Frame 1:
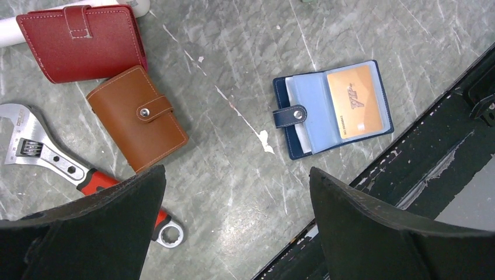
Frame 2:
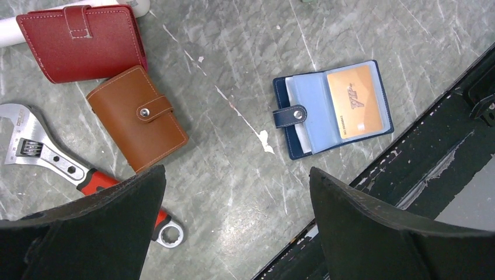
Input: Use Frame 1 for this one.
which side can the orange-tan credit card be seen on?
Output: Right.
